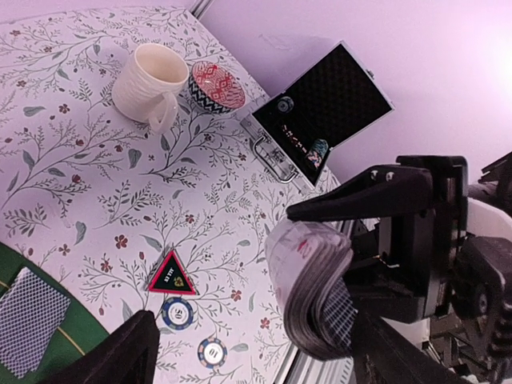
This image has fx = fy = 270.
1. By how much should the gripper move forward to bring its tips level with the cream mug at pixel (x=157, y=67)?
14.2 inches or so.
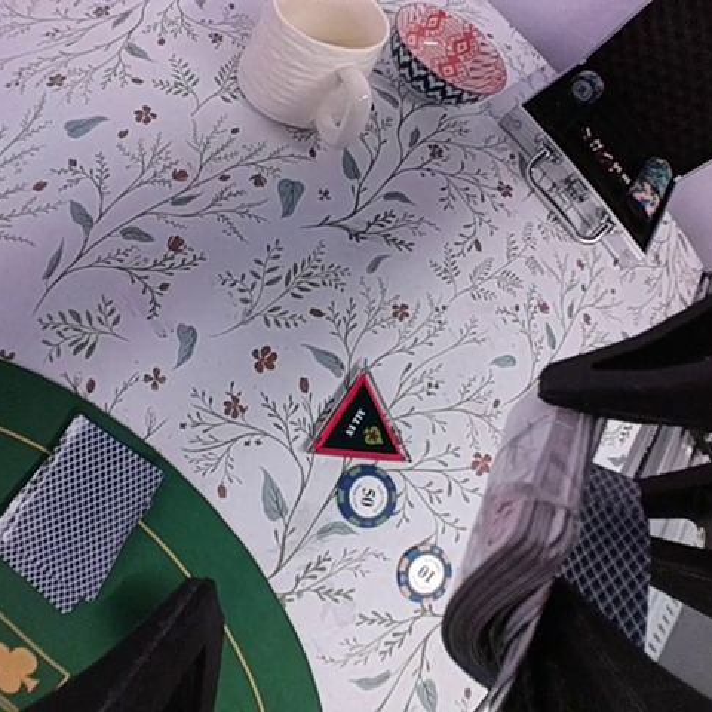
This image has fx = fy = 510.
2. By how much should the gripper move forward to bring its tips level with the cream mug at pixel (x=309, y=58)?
11.3 inches or so.
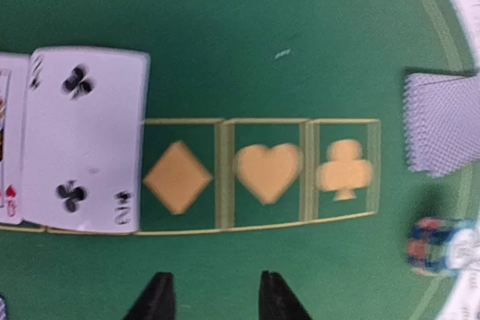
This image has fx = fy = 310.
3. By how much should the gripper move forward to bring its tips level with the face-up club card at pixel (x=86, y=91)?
2.5 inches or so.
